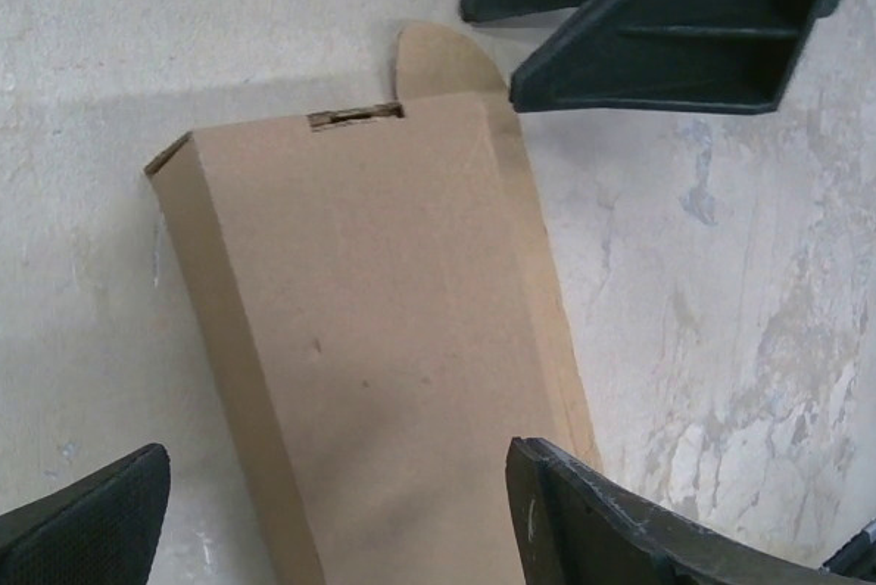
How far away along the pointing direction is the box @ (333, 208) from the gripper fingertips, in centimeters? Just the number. 5.4
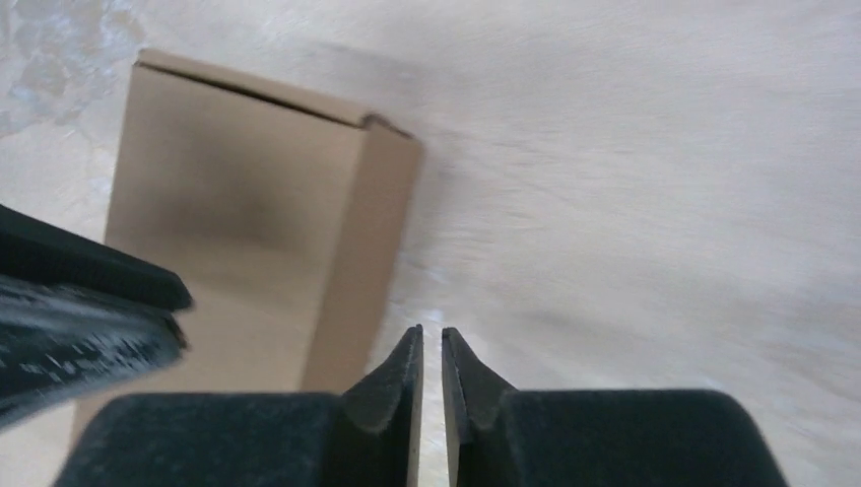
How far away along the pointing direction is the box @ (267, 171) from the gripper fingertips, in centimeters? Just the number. 3.1
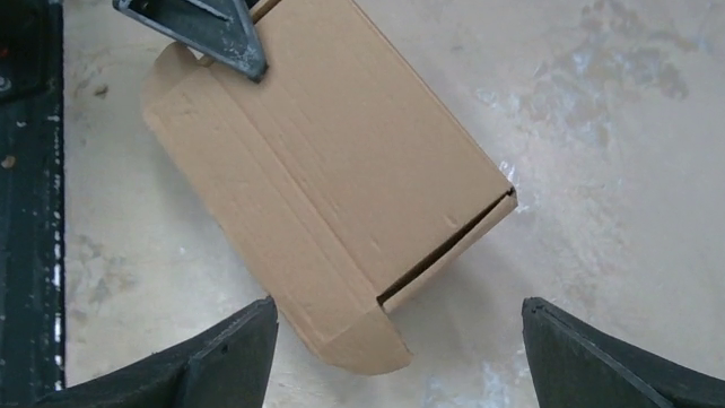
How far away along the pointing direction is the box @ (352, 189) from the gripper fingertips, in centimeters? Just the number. 10.9
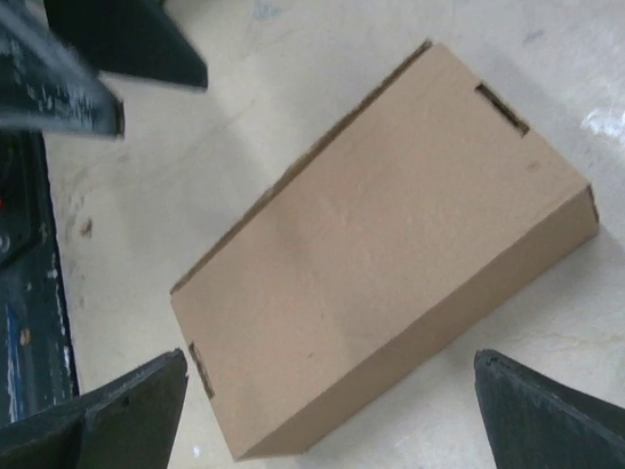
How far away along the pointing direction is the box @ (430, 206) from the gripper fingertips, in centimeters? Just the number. 6.6
